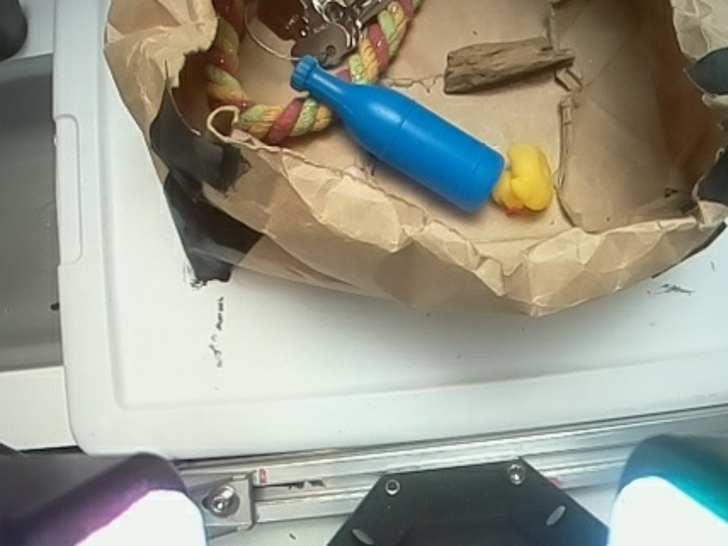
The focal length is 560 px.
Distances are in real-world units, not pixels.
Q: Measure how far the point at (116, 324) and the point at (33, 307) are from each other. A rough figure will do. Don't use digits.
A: five centimetres
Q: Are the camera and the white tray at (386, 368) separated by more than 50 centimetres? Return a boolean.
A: false
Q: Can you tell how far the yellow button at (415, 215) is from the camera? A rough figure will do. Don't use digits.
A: no yellow button in view
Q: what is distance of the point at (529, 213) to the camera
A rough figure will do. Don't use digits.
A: twenty-nine centimetres
